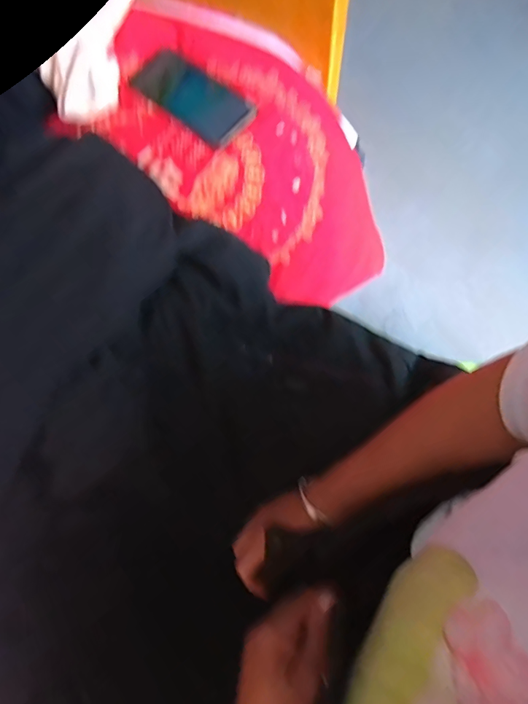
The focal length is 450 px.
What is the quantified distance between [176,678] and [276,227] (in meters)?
0.456

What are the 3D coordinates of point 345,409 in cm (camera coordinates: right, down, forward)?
(8.3, 5.9, 46.5)

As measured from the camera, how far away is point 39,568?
15.41 inches

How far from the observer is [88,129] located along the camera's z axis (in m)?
0.554

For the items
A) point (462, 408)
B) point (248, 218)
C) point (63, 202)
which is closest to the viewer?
point (462, 408)

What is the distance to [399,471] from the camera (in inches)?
14.48

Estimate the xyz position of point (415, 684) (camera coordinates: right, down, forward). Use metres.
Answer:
(0.070, 0.155, 0.211)

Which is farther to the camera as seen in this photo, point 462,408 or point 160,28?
point 160,28

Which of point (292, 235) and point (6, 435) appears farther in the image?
point (292, 235)

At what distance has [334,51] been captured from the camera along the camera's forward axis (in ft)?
1.670

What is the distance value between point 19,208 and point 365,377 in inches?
15.15

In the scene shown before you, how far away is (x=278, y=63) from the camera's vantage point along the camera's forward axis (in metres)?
0.530

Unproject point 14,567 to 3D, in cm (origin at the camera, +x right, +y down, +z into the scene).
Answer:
(-21.1, 18.2, 38.3)

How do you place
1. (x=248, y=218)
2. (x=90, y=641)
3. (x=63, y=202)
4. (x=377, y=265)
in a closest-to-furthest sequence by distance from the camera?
(x=90, y=641) < (x=63, y=202) < (x=248, y=218) < (x=377, y=265)

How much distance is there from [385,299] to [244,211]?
0.577 m

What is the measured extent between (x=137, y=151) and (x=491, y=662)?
0.548 meters

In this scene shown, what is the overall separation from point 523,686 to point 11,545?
1.238 feet

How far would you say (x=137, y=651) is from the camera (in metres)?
0.401

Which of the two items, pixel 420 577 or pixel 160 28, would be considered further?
pixel 160 28

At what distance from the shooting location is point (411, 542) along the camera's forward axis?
0.313 metres

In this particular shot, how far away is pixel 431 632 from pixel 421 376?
0.980 ft

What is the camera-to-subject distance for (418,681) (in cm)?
21.1

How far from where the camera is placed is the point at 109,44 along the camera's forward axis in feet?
1.817
